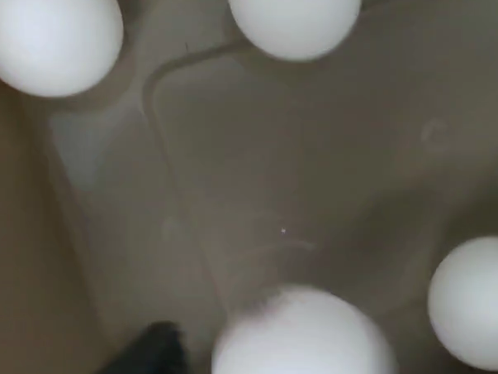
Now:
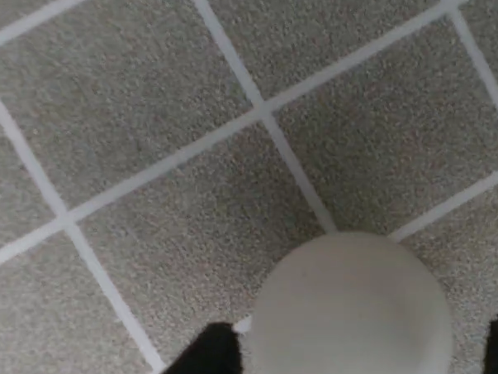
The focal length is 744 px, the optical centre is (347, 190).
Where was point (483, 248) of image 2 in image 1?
out of view
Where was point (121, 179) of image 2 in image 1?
out of view
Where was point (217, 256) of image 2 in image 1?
out of view
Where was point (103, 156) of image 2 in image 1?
out of view
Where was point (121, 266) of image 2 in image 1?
out of view
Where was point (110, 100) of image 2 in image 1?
out of view
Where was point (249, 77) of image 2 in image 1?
out of view
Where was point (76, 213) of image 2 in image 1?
out of view
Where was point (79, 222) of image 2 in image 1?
out of view
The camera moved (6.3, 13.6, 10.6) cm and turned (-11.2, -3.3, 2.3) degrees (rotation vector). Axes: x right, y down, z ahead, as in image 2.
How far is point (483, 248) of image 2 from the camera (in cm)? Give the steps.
In image 1: out of view, so can't triangulate
Depth by eye ≈ 16.9 cm
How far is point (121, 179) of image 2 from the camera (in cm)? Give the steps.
In image 1: out of view, so can't triangulate
Depth by eye ≈ 15.9 cm
